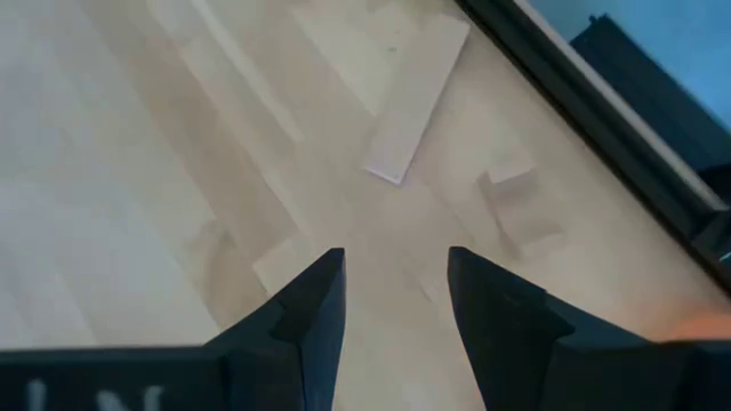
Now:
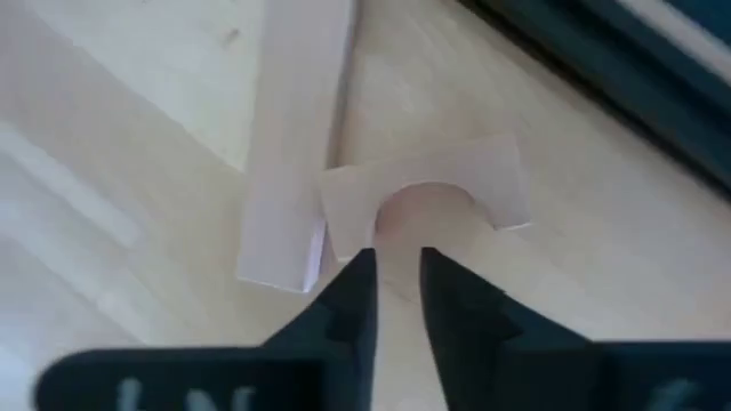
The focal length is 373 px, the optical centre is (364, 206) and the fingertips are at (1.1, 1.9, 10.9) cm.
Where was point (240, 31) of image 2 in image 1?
[396, 48]
